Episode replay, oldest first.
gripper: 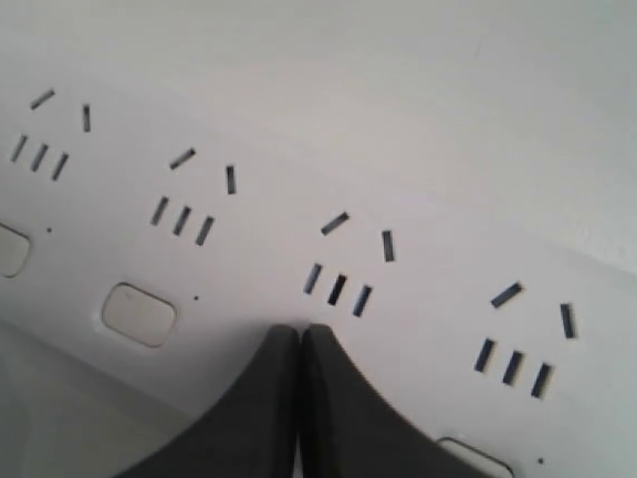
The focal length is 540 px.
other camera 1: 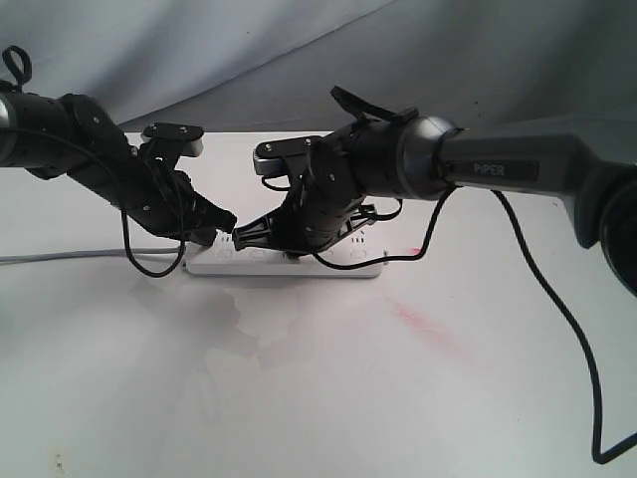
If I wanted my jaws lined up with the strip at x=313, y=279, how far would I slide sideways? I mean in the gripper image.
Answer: right 0.3 centimetres
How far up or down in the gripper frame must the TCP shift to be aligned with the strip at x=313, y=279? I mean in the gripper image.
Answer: up 2.1 centimetres
